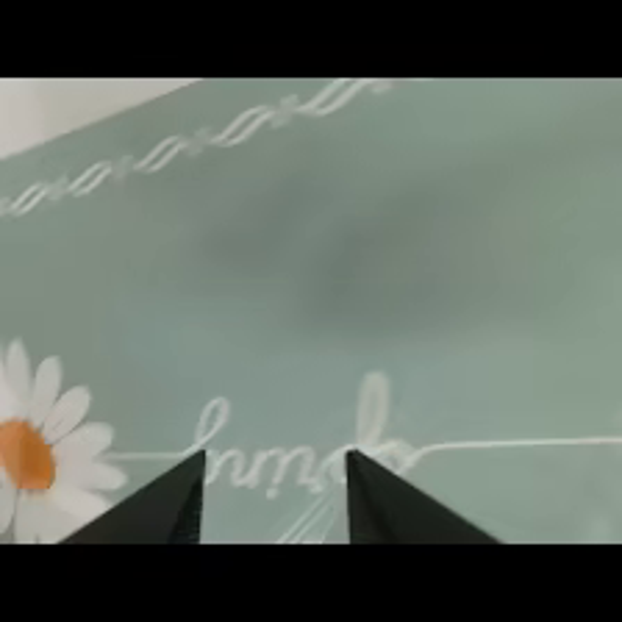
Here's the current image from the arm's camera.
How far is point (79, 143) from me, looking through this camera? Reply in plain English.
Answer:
From where the picture was taken, point (79, 143) is about 0.247 m away.
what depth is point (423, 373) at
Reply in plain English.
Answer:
From where the picture was taken, point (423, 373) is about 0.202 m away.
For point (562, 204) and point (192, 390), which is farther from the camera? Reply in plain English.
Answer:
Of point (562, 204) and point (192, 390), the more remote from the camera is point (192, 390).
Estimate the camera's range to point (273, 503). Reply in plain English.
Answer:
The range from the camera to point (273, 503) is 0.243 m.
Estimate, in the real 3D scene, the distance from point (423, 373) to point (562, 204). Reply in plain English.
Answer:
Going straight from point (423, 373) to point (562, 204) covers 0.063 m.
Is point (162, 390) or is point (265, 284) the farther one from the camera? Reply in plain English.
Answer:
Out of point (162, 390) and point (265, 284), the one further from the camera is point (162, 390).
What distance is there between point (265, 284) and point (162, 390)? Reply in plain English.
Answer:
The vector from point (265, 284) to point (162, 390) has a length of 0.067 m.
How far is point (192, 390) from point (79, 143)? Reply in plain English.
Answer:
A string stretched from point (192, 390) to point (79, 143) would measure 0.106 m.
